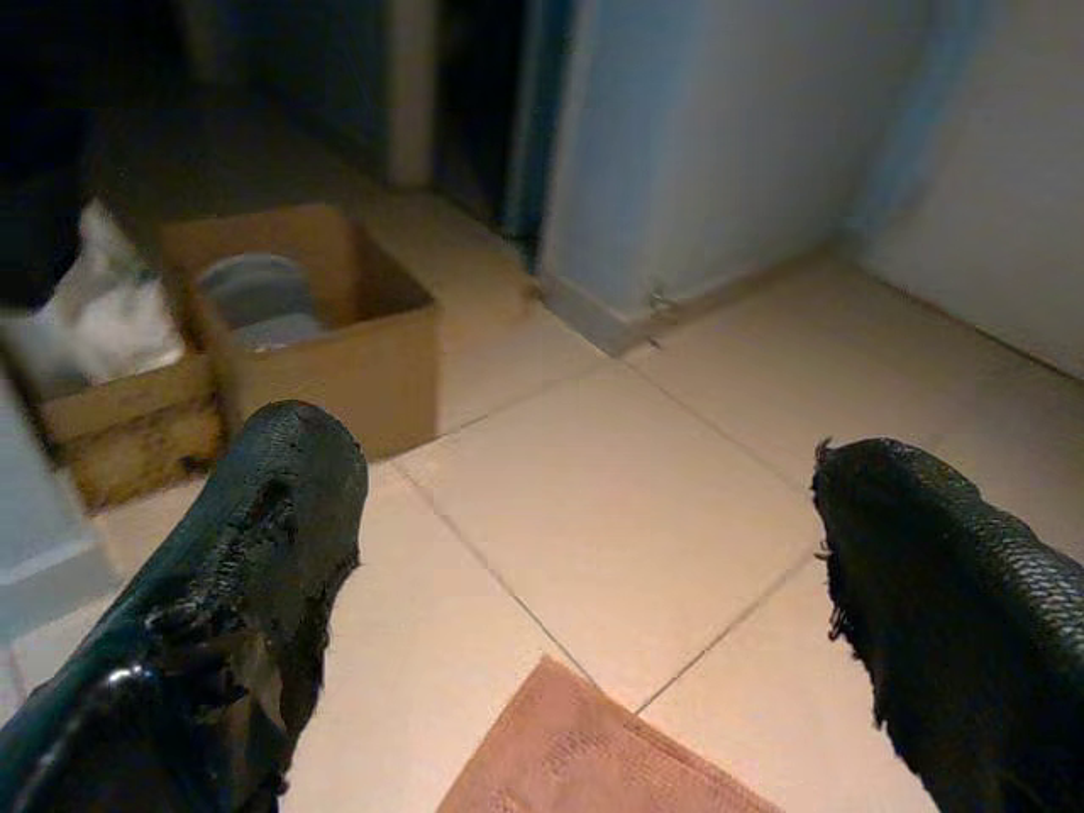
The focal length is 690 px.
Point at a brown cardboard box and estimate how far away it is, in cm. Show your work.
Pixel: (370, 371)
Endpoints: (206, 350), (436, 318)
Apparent size = √((436 − 206)² + (350 − 318)²) = 232 px
Real size ≈ 31.2 cm
Depth = focal length × real size ÷ apparent size = 690 × 31.2 ÷ 232 = 92.8 cm
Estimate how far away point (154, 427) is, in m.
0.94
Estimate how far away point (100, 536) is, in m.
0.94
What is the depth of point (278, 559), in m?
0.07
